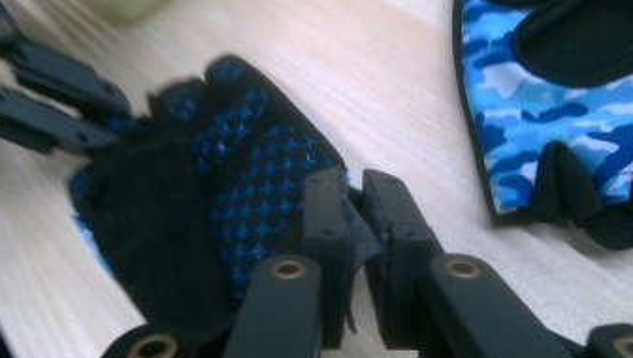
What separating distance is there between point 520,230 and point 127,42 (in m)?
0.188

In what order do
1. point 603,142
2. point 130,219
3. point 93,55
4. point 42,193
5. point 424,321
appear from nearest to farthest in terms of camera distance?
point 424,321, point 603,142, point 130,219, point 42,193, point 93,55

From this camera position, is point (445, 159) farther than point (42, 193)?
No

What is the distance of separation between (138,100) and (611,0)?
18.0 centimetres

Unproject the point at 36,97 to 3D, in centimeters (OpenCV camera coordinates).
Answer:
(-10.6, -3.1, 15.2)

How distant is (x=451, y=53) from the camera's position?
0.158m

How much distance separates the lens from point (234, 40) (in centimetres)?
18.3

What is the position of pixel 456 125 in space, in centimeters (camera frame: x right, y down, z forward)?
(4.9, -1.9, 14.3)

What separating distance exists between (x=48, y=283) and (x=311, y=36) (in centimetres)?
13.9

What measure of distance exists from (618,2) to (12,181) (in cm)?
23.4

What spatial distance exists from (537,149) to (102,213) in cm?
13.8

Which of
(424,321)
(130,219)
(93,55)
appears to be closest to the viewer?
(424,321)

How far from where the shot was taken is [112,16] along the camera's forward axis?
0.207m

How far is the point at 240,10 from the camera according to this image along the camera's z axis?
0.627ft

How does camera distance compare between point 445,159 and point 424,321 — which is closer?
point 424,321

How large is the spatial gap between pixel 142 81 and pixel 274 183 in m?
0.101

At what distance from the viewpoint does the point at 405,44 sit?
0.164m

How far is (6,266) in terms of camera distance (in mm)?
150

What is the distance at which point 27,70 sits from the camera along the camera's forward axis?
0.134 meters

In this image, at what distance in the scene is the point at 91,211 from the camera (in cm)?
13.9

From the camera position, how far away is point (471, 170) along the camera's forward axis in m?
0.135

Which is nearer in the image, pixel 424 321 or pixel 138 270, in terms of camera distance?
pixel 424 321

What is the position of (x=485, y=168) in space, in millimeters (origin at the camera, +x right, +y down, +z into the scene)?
(51, -3, 123)
